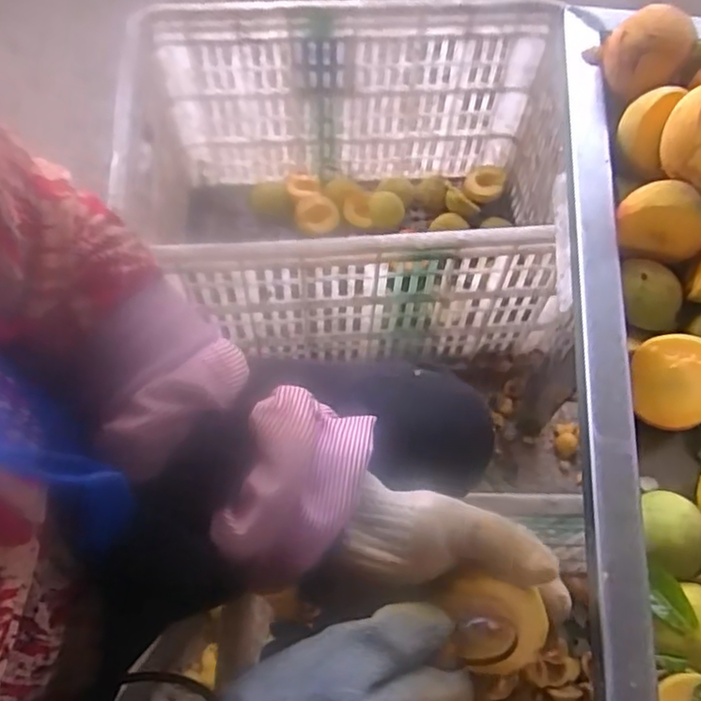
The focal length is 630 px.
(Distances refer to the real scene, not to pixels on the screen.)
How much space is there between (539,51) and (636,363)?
1.879ft

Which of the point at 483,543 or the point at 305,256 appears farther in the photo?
the point at 305,256

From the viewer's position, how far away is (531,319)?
0.773m

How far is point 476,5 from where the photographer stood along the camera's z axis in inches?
30.99

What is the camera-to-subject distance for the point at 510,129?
37.24 inches

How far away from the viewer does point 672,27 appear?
1.466 ft

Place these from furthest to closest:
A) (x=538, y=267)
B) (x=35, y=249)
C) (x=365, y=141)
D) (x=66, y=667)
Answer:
(x=365, y=141) → (x=538, y=267) → (x=66, y=667) → (x=35, y=249)

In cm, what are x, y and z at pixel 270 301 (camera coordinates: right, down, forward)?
(-8.4, -4.9, 68.9)

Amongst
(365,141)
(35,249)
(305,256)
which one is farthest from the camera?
(365,141)

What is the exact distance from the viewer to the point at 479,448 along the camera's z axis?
0.378 m

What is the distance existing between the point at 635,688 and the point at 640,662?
13 mm

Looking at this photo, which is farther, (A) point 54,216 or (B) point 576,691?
(B) point 576,691

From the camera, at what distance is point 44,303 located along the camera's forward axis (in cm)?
27.4

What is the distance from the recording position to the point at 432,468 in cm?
38.1

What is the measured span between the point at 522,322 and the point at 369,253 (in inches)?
9.89

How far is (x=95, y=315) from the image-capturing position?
0.289m

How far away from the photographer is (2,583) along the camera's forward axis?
0.215m

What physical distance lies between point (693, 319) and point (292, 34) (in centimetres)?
60.9

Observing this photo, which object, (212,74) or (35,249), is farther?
(212,74)

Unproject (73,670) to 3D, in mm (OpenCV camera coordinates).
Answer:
(-141, 164, 308)

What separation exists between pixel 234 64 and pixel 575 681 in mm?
828

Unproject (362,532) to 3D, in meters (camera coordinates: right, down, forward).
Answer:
(0.006, 0.088, 0.296)

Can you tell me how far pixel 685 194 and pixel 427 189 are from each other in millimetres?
597
